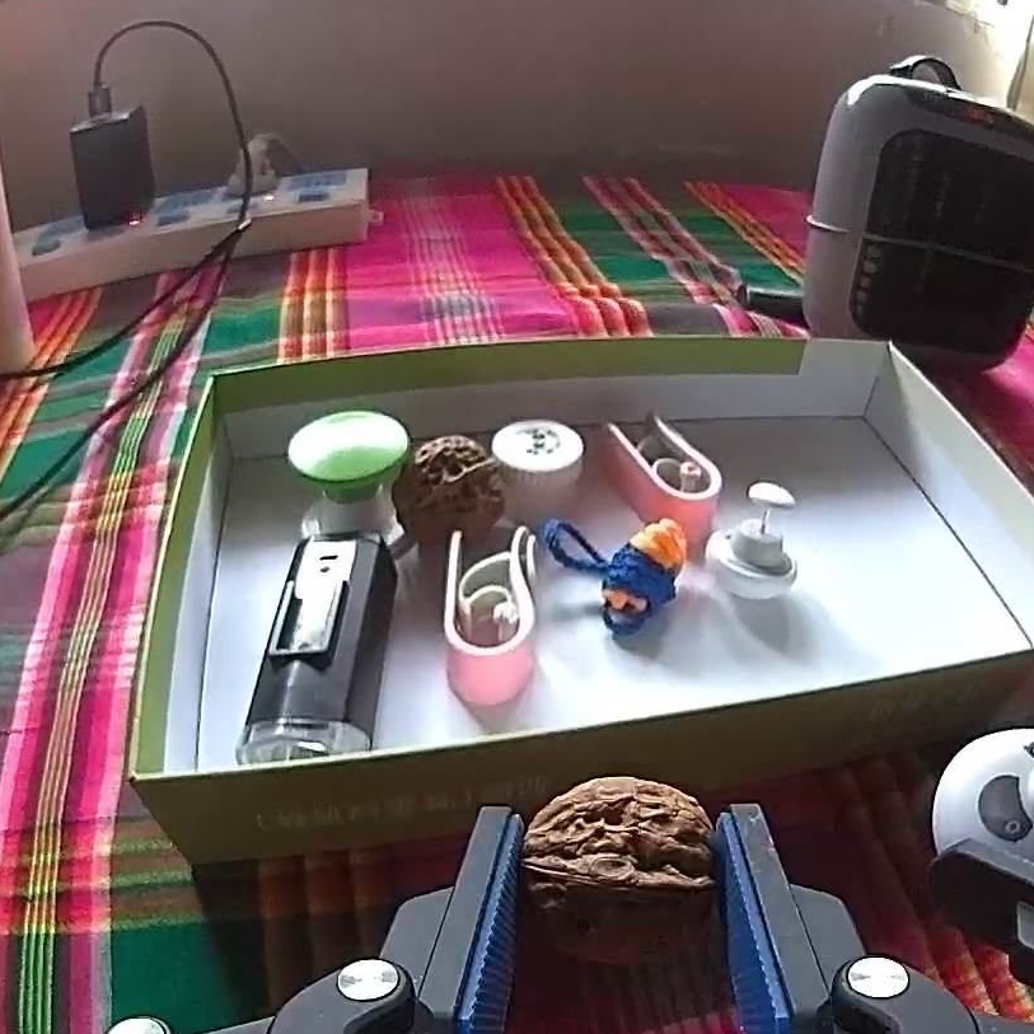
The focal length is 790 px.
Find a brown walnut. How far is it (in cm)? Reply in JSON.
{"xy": [614, 857], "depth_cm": 10.7}
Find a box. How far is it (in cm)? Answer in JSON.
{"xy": [939, 606], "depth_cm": 22.7}
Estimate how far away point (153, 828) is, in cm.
15.0
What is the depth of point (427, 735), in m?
0.176
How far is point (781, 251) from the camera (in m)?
0.430
